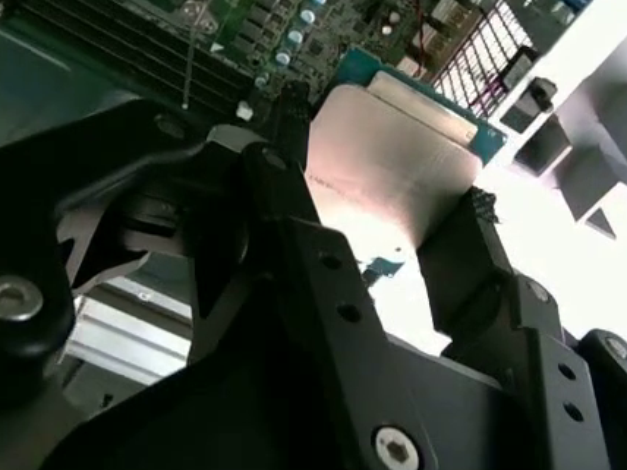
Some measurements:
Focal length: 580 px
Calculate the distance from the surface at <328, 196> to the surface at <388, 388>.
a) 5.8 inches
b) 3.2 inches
b)
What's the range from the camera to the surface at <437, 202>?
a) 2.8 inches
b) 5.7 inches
b)
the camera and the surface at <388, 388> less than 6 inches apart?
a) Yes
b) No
a)
